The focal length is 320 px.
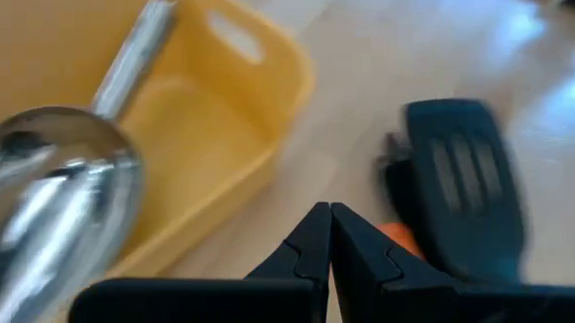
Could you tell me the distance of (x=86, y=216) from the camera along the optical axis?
0.137 meters

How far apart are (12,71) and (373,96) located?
22.6cm

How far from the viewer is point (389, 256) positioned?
6.7 centimetres

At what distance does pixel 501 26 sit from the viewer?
331 millimetres

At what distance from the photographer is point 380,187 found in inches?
8.23

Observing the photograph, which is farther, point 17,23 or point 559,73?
point 559,73

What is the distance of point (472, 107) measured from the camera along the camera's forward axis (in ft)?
0.663

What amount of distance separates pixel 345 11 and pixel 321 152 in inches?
6.96

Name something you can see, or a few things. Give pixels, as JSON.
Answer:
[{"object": "steel scoop", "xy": [47, 186]}]

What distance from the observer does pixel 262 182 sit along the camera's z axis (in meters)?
0.190

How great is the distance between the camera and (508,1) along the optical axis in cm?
36.0

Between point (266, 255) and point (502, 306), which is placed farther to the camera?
point (266, 255)

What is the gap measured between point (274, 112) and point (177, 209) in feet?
0.264

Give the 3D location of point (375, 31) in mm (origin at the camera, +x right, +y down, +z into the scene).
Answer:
(84, -126, 303)

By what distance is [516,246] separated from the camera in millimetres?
183

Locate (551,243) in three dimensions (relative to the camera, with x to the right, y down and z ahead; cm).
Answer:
(17.0, 5.3, 19.7)

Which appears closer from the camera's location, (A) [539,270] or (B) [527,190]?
(A) [539,270]

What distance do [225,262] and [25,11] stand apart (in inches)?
6.36
